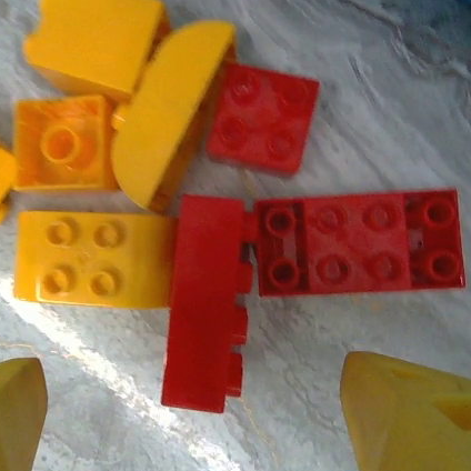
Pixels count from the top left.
A lid slides in horizontally and hides the flat red brick seen at (359, 240) only after hiding the yellow brick seen at (93, 258). From which side of the image does it enter: left or right? Format: JSON Answer: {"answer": "left"}
Would it be wrong to deny that the yellow brick seen at (93, 258) is to the left of the flat red brick seen at (359, 240), from the camera's perspective? Format: JSON Answer: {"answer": "yes"}
